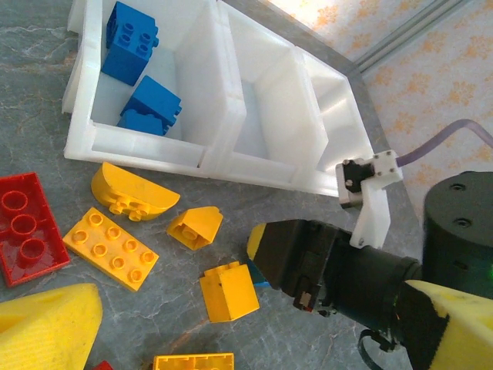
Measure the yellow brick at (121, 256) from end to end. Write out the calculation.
Actual size ≈ 6.3 cm
Endpoints: (76, 224), (147, 275)
Size in the image = √((147 − 76)² + (275 − 224)²) = 87 px
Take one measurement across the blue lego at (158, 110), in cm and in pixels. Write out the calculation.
Actual size ≈ 4.3 cm
Endpoints: (132, 94), (176, 121)
Size in the image = √((176 − 132)² + (121 − 94)²) = 52 px
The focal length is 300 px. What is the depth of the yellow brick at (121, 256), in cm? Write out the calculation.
Depth = focal length × actual size ÷ size in the image = 300 × 6.3 ÷ 87 = 21.7 cm
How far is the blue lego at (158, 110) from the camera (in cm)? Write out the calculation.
Depth = focal length × actual size ÷ size in the image = 300 × 4.3 ÷ 52 = 24.8 cm
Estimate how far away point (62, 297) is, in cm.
8.2
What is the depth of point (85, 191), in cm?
23.4
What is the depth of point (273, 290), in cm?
31.3
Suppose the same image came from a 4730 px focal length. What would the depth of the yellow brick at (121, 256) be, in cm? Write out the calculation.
Depth = focal length × actual size ÷ size in the image = 4730 × 6.3 ÷ 87 = 342.5 cm
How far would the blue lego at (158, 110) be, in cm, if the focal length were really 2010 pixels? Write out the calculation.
Depth = focal length × actual size ÷ size in the image = 2010 × 4.3 ÷ 52 = 166.2 cm
